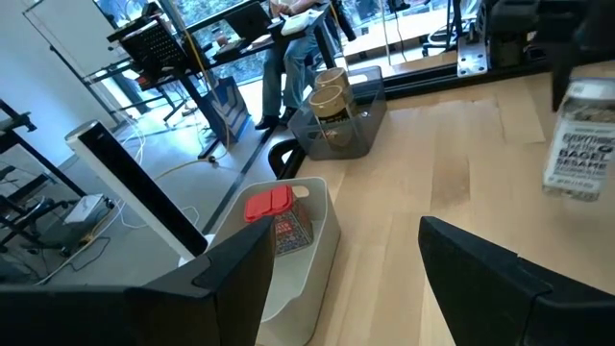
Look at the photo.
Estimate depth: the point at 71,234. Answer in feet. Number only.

7.7

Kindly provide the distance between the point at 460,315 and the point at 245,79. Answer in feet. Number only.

11.9

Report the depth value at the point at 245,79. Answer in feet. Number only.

11.3

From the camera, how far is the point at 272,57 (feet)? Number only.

7.6

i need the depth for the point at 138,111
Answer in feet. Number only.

13.7

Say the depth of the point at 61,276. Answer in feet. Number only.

7.1

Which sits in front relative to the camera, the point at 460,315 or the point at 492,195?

point at 460,315

